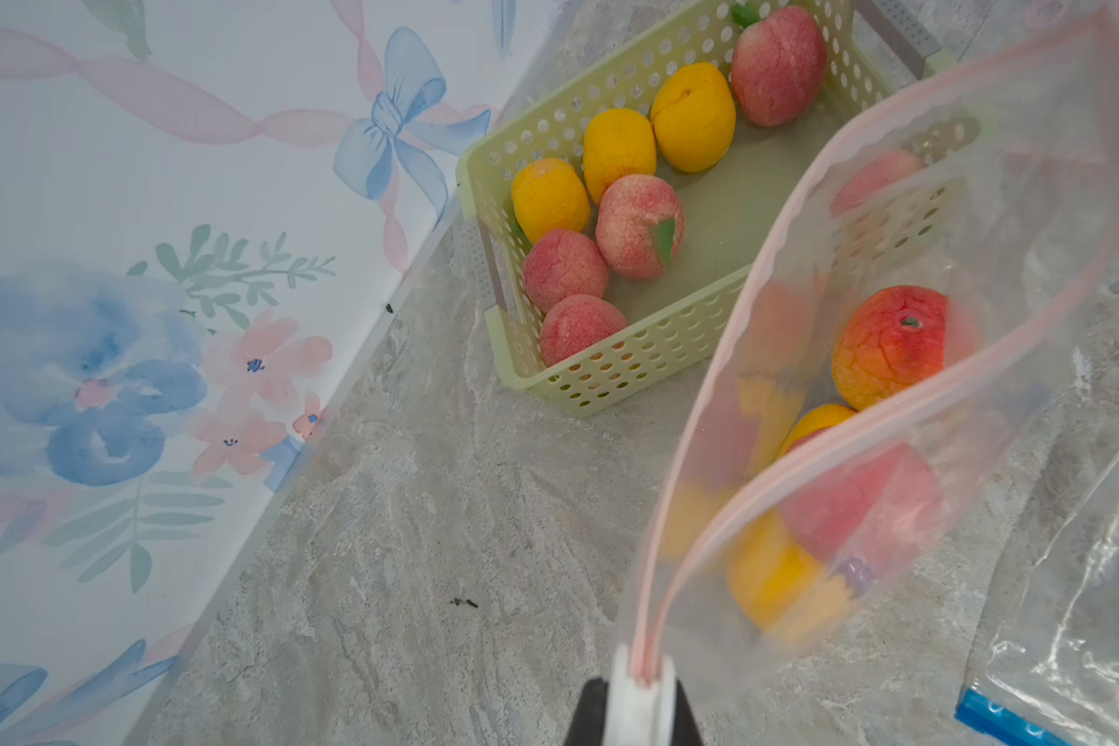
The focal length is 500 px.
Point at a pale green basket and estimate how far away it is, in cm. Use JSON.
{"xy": [679, 307], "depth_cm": 27.7}
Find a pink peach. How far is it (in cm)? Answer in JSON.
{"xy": [566, 267], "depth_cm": 34.9}
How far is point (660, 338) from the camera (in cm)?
30.5
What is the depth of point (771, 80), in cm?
34.5
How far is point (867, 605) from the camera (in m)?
0.271
